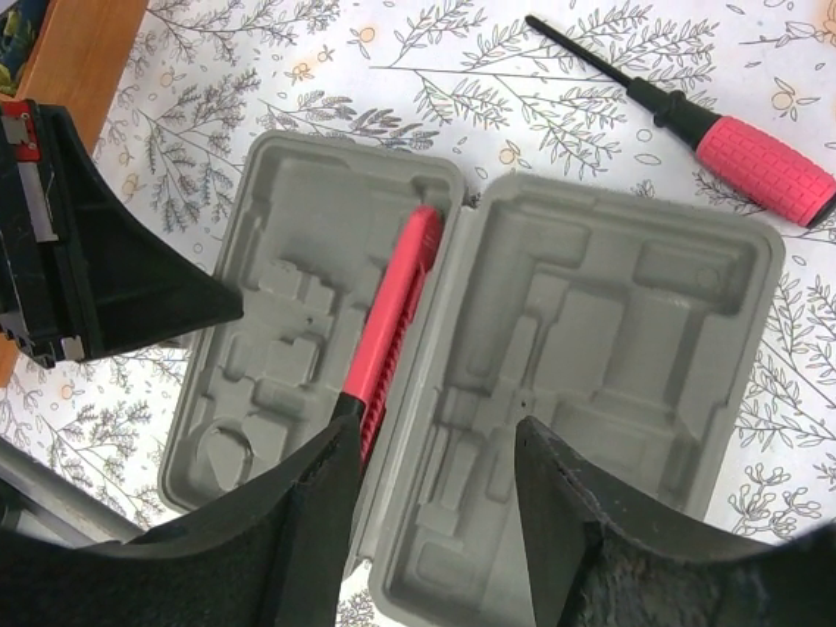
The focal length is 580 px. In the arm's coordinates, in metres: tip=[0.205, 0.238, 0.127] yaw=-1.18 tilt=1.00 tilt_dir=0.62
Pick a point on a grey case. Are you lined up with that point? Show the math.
Grey case: at (595, 312)
Where the gripper would land if lowered vertically: (527, 421)
Error right in the image ~ 0.033 m
Error up in the image ~ 0.046 m
Image right, in the arm's axes = (cos(yaw), sin(yaw)) = (cos(-1.18), sin(-1.18)) = (0.381, -0.925)
Image up, in the arm's axes = (-sin(yaw), cos(yaw)) = (0.925, 0.381)
Move = error right * image right + error up * image up = 0.033 * (0.381, -0.925) + 0.046 * (0.925, 0.381) = (0.055, -0.013) m
Target = tip + move = (0.205, 0.238) + (0.055, -0.013) = (0.260, 0.225) m
Distance to move = sqrt(0.055**2 + (-0.013)**2) = 0.057 m
Lined up (within 0.02 m)? 0.057 >= 0.02, so no
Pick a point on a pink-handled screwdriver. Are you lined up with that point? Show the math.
Pink-handled screwdriver: at (751, 160)
Where the gripper would land if lowered vertically: (527, 421)
Error right in the image ~ 0.094 m
Error up in the image ~ 0.101 m
Image right, in the arm's axes = (cos(yaw), sin(yaw)) = (cos(-1.18), sin(-1.18)) = (0.381, -0.925)
Image up, in the arm's axes = (-sin(yaw), cos(yaw)) = (0.925, 0.381)
Move = error right * image right + error up * image up = 0.094 * (0.381, -0.925) + 0.101 * (0.925, 0.381) = (0.129, -0.048) m
Target = tip + move = (0.205, 0.238) + (0.129, -0.048) = (0.334, 0.190) m
Distance to move = sqrt(0.129**2 + (-0.048)**2) = 0.138 m
Lined up (within 0.02 m)? 0.138 >= 0.02, so no
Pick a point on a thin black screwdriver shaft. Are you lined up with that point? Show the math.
Thin black screwdriver shaft: at (542, 28)
Where the gripper would land if lowered vertically: (527, 421)
Error right in the image ~ 0.012 m
Error up in the image ~ 0.184 m
Image right, in the arm's axes = (cos(yaw), sin(yaw)) = (cos(-1.18), sin(-1.18)) = (0.381, -0.925)
Image up, in the arm's axes = (-sin(yaw), cos(yaw)) = (0.925, 0.381)
Move = error right * image right + error up * image up = 0.012 * (0.381, -0.925) + 0.184 * (0.925, 0.381) = (0.175, 0.059) m
Target = tip + move = (0.205, 0.238) + (0.175, 0.059) = (0.380, 0.297) m
Distance to move = sqrt(0.175**2 + 0.059**2) = 0.185 m
Lined up (within 0.02 m)? 0.185 >= 0.02, so no
